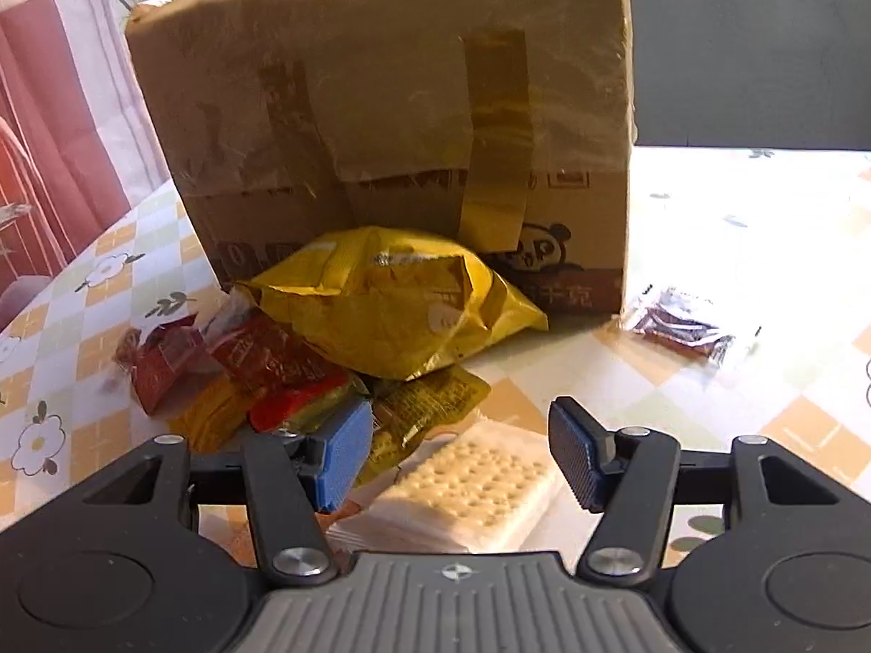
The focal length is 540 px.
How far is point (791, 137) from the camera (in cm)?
137.3
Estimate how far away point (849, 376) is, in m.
0.228
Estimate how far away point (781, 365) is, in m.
0.247
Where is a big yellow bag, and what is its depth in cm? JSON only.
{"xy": [390, 305], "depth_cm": 22.2}
